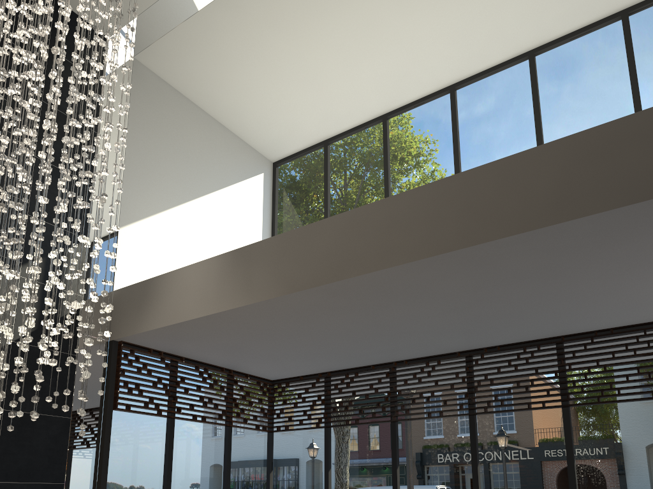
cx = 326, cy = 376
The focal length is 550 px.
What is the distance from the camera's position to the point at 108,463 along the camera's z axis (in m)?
5.00

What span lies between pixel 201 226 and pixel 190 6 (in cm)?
213

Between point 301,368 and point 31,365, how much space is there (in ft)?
9.09

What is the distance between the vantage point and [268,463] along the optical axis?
678 cm

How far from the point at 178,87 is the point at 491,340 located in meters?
4.53

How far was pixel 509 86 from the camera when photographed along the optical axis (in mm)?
5850

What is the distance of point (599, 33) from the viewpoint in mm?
5400

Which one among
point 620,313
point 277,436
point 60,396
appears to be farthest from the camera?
point 277,436

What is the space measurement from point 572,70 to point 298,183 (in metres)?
3.44

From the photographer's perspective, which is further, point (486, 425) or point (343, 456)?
point (343, 456)

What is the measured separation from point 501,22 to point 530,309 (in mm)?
3171

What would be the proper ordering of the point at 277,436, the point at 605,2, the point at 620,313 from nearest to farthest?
the point at 620,313
the point at 605,2
the point at 277,436

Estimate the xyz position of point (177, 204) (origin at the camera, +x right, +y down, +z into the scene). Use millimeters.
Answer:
(-1652, -1915, 6101)

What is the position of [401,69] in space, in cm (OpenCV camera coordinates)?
(82, -336, 602)

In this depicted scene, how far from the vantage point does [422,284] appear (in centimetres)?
381

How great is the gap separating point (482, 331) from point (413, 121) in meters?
3.07

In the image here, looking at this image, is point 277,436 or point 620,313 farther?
point 277,436

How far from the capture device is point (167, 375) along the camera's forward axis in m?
5.59

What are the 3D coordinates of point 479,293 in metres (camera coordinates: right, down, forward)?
(1.10, -0.60, 3.97)

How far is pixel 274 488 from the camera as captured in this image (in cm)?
669

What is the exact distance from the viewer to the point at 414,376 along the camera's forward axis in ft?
19.1

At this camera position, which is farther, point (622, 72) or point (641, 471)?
point (622, 72)

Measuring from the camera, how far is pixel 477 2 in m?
5.21
